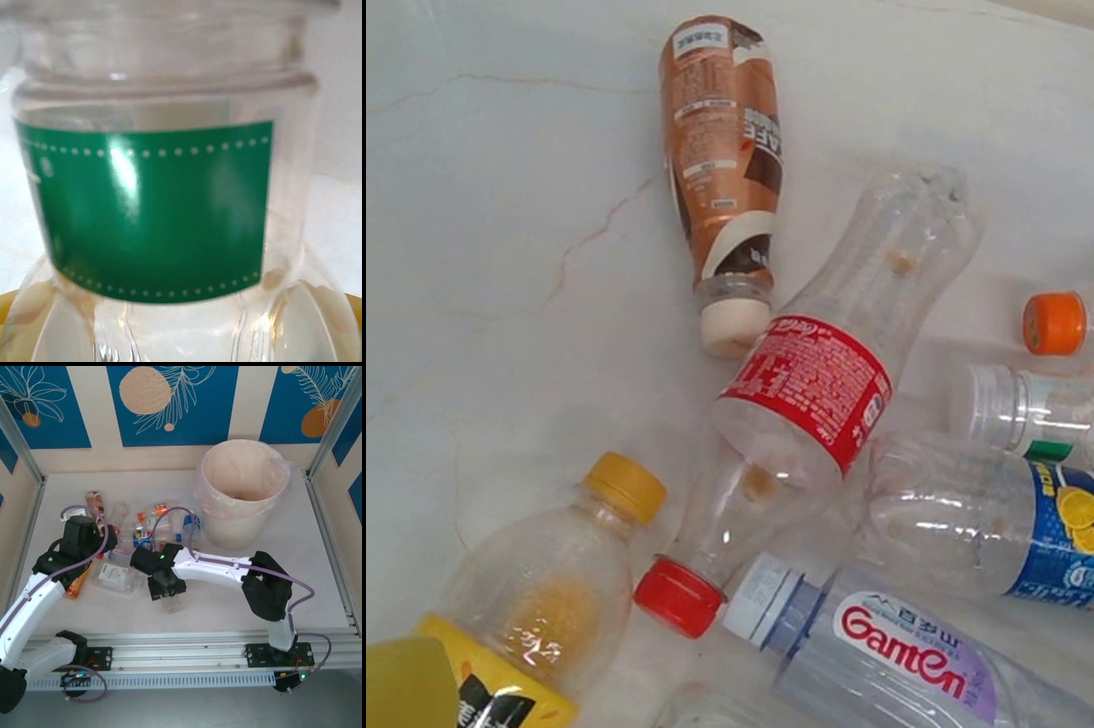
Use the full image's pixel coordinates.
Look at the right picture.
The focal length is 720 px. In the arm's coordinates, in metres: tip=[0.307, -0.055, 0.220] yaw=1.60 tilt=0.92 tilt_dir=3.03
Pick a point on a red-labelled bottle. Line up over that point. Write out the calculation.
Red-labelled bottle: pixel (806, 380)
Where the gripper would land: (727, 722)
Error right in the image: about 0.025 m
Error up in the image: about 0.120 m
Image right, in the arm's axes = (cos(yaw), sin(yaw)) = (cos(1.60), sin(1.60)) = (-0.029, 1.000)
Image up, in the arm's axes = (-sin(yaw), cos(yaw)) = (-1.000, -0.029)
Move = error right * image right + error up * image up = 0.025 * (-0.029, 1.000) + 0.120 * (-1.000, -0.029) = (-0.121, 0.022) m
New position = tip + move = (0.307, -0.055) + (-0.121, 0.022) = (0.186, -0.033) m
Distance to move = sqrt((-0.121)^2 + 0.022^2) = 0.123 m
Already lined up (within 0.02 m)? 0.123 >= 0.02, so no
